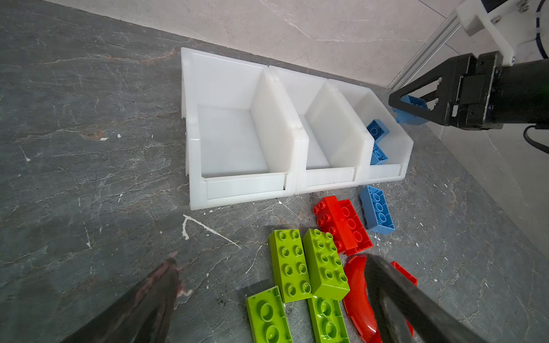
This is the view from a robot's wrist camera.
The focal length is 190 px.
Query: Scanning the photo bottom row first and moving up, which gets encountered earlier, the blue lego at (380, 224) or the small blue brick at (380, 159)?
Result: The blue lego
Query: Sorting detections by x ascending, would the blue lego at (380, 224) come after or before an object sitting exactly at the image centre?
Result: After
